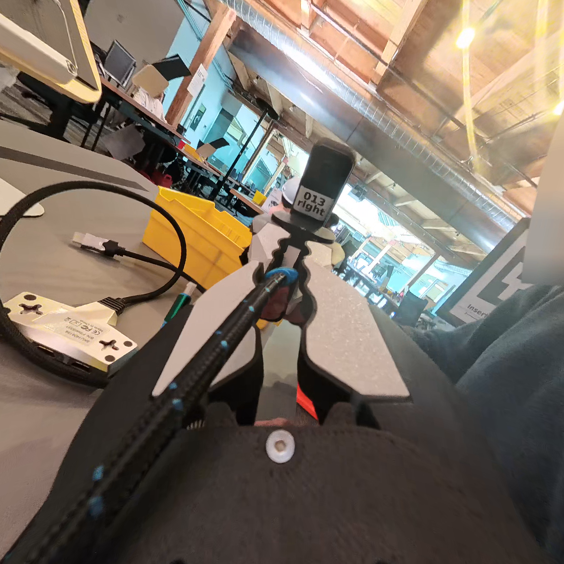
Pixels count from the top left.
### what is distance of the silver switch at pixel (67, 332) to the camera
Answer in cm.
18.2 centimeters

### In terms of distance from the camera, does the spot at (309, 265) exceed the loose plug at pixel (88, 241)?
No

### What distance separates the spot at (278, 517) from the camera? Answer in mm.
40 millimeters

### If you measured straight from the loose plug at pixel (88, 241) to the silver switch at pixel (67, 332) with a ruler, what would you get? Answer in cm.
17.7 centimeters

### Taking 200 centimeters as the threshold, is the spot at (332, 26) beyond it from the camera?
Yes

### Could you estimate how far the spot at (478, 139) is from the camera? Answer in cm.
336.8 centimeters

